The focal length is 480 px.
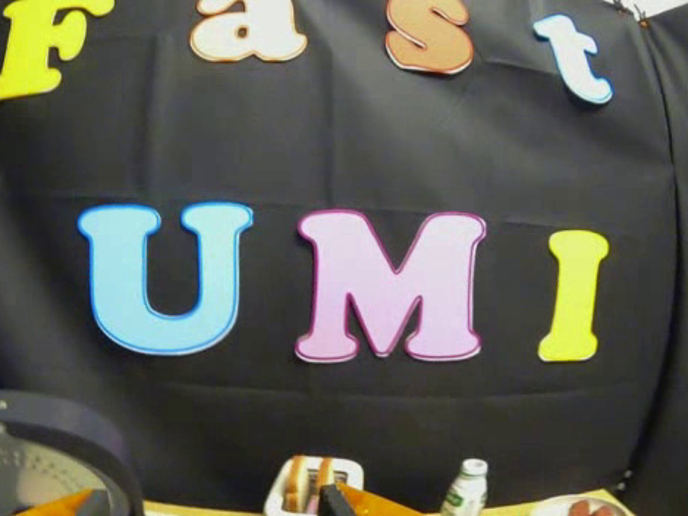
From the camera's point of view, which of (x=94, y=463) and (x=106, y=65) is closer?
(x=94, y=463)

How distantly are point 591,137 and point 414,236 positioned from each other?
46.8 centimetres

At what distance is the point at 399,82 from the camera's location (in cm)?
89.1

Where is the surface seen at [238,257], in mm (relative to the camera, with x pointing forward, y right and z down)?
(852, -195, -2)

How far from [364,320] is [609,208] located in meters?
0.568

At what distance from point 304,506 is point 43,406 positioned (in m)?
0.442

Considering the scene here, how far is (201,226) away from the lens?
0.845 m

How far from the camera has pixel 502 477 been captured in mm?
828

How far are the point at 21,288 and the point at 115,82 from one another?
1.746ft

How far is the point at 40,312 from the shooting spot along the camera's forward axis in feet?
2.588

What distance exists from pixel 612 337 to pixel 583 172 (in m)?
0.366

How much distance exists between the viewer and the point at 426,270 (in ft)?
2.862

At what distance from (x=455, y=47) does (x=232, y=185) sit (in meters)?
0.581

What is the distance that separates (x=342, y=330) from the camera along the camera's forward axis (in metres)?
0.869

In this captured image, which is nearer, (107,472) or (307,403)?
(107,472)

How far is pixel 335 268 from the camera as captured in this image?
0.871 meters

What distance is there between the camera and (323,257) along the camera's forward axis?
871 mm

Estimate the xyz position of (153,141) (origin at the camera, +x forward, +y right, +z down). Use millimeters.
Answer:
(839, -362, -266)

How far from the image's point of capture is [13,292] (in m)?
0.772

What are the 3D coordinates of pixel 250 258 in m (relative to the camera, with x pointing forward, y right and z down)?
(0.855, -0.173, 0.001)
